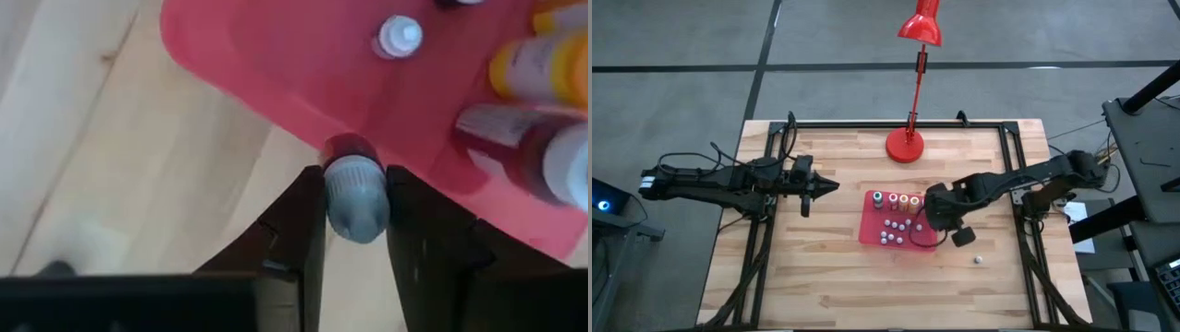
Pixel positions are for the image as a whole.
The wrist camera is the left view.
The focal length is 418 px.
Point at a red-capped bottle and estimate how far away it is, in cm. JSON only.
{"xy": [567, 162], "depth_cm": 13.5}
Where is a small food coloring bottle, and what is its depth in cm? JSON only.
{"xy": [356, 197], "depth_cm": 9.4}
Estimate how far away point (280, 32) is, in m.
0.217
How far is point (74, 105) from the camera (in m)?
0.217
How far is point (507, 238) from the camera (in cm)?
7.0
